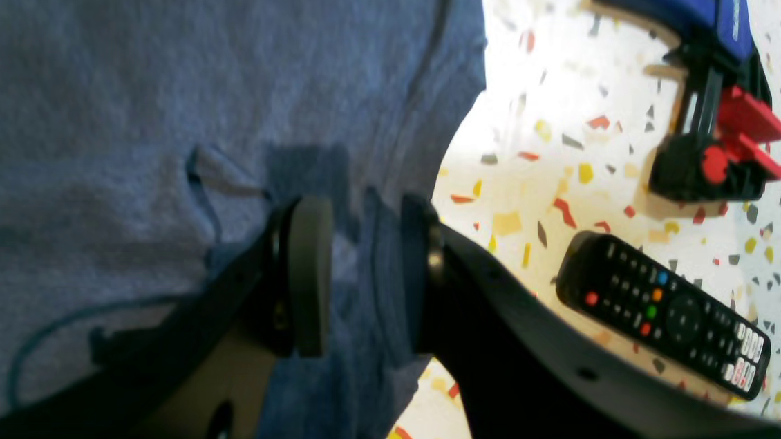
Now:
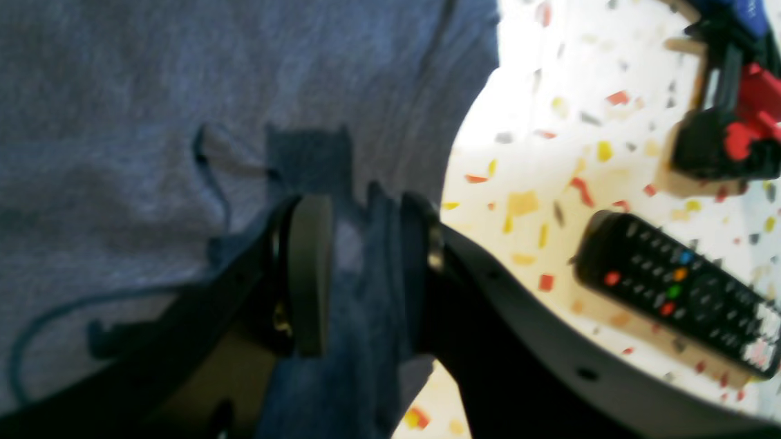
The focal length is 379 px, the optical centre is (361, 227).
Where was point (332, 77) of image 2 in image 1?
[323, 100]
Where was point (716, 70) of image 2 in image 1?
[695, 95]
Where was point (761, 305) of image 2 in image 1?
[742, 326]
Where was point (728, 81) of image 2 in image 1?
[708, 105]
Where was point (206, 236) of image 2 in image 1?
[197, 254]
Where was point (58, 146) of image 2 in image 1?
[54, 165]
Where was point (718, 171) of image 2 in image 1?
[695, 194]
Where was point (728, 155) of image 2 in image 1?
[705, 178]
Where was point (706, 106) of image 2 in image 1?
[684, 130]
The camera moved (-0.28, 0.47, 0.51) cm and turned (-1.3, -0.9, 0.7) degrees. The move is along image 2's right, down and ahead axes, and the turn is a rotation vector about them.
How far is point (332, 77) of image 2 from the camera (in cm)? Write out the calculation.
In image 1: (323, 100)
Lens distortion: small
Corrected for the turn = (323, 100) rotated by (1.3, 0.9, -0.7) degrees = (327, 91)
Shift in y = 91 - 77 = 14 px
Pixels from centre = 91 - 227 = -136 px
Depth = (focal length * move down - pixels from centre * move ahead) / shift = (379 * 0.47 - (-136) * 0.51) / 14 = (178.13 - (-69.36)) / 14 = 247.49 / 14 = 17.7 cm
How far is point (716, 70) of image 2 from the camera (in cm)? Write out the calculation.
In image 1: (695, 95)
Lens distortion: small
Corrected for the turn = (695, 95) rotated by (1.3, 0.9, -0.7) degrees = (707, 79)
Shift in x = 707 - 716 = -9 px, too small to triangulate
Depth by eye ~ 22.9 cm
